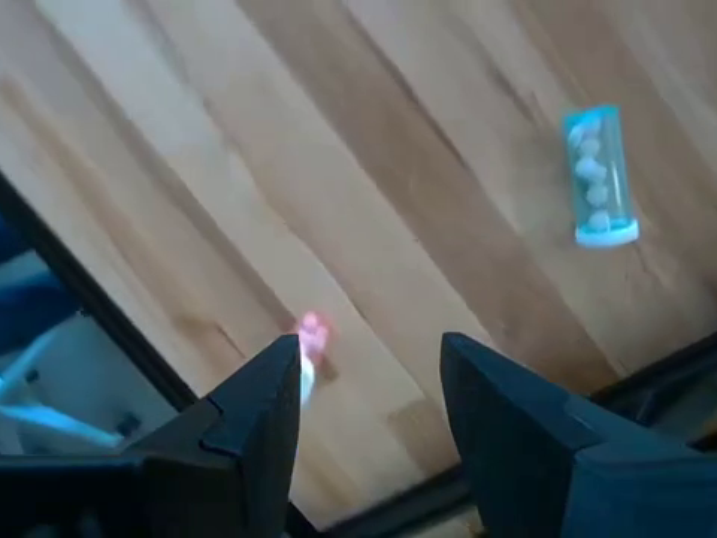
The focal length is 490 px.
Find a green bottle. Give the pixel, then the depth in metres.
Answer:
(598,175), 0.236 metres

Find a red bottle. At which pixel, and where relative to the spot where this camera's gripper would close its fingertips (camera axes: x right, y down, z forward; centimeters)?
(312, 339), offset (-3.3, 2.5, 18.9)

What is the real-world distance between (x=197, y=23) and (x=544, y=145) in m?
0.19

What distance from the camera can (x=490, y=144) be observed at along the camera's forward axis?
0.25 m

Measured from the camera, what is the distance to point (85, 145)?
0.28m

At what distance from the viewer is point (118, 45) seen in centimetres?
25.9

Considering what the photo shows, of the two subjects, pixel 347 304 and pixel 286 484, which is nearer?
pixel 286 484

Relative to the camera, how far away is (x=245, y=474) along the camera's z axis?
0.196 feet

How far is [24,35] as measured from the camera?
10.37 inches

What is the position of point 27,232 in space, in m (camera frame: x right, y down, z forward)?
(-0.217, -0.024, 0.303)

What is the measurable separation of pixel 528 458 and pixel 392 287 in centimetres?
21.4

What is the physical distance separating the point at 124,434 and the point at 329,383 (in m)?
1.26

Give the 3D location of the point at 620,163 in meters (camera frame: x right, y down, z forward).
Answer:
(0.124, -0.050, 0.236)

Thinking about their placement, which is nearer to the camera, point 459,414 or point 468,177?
point 459,414

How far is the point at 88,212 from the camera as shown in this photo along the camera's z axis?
293 mm

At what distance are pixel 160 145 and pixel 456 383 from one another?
24.1 centimetres

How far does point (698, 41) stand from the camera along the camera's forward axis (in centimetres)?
22.6

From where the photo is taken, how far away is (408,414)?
12.21 inches

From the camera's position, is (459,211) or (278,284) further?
(278,284)
